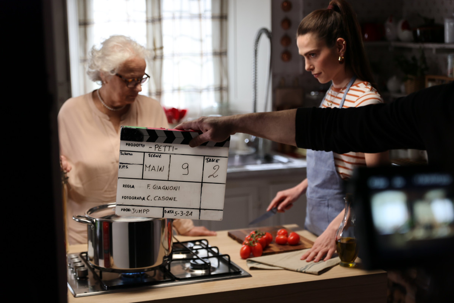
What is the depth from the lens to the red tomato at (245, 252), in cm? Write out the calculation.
Opposite edges: (245, 244), (245, 259)
True size parallel to the image plane ~ 4.8 cm
Size in pixels = 259 - 244 = 15 px
Focal length ~ 460 px
Depth = focal length * true size / size in pixels = 460 * 4.8 / 15 = 147.2 cm
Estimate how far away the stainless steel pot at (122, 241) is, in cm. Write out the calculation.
Opposite edges: (73, 220), (172, 220)
True size parallel to the image plane ~ 27.5 cm
Size in pixels = 172 - 73 = 99 px
Depth = focal length * true size / size in pixels = 460 * 27.5 / 99 = 127.8 cm
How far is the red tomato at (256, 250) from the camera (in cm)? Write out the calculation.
Opposite edges: (256, 242), (256, 256)
True size parallel to the image plane ~ 4.8 cm
Size in pixels = 256 - 242 = 14 px
Depth = focal length * true size / size in pixels = 460 * 4.8 / 14 = 157.7 cm
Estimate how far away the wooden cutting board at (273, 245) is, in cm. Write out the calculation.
Opposite edges: (228, 232), (313, 243)
True size parallel to the image plane ~ 31.7 cm
Size in pixels = sqrt((313 - 228)**2 + (243 - 232)**2) = 86 px
Depth = focal length * true size / size in pixels = 460 * 31.7 / 86 = 169.6 cm
